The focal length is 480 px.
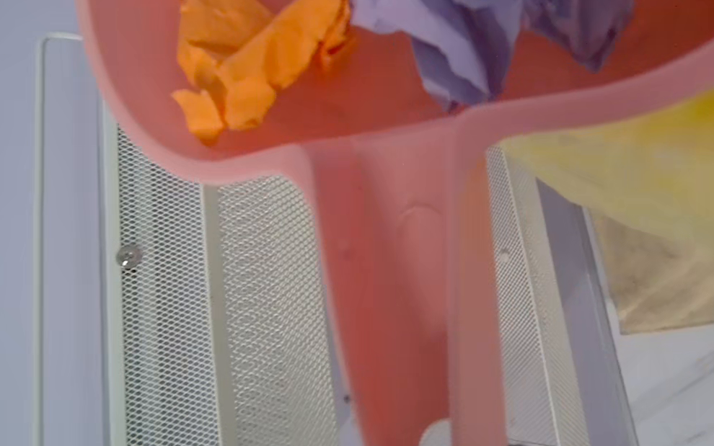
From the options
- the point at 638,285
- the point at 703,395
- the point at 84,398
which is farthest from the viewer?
the point at 638,285

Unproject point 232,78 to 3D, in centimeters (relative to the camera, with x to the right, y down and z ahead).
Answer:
(-2.5, -2.9, 11.1)

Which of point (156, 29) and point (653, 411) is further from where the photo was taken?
point (653, 411)

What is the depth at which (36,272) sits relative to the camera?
32.6 cm

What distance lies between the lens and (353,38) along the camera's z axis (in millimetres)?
118

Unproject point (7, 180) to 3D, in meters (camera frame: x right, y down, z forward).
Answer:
(-0.209, -0.025, 0.347)

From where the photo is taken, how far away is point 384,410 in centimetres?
7.8

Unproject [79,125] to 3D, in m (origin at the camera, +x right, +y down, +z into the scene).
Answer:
(-0.173, -0.060, 0.355)

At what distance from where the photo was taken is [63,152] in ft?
1.15

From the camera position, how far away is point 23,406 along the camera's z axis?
322 mm

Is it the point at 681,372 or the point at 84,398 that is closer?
the point at 84,398

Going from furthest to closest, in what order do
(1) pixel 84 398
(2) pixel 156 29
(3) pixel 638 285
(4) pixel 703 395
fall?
1. (3) pixel 638 285
2. (4) pixel 703 395
3. (1) pixel 84 398
4. (2) pixel 156 29

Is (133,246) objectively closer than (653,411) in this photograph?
Yes

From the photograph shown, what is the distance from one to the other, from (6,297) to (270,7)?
287 millimetres

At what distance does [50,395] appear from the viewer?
1.050 feet

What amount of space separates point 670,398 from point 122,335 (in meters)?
0.42

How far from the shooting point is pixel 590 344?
0.46 m

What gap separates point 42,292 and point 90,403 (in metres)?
0.07

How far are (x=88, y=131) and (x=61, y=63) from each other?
1.86 inches

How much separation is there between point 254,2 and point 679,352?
41.3cm

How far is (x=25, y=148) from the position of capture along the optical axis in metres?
0.35

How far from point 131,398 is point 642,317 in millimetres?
387

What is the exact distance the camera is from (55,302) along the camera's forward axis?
0.33 meters
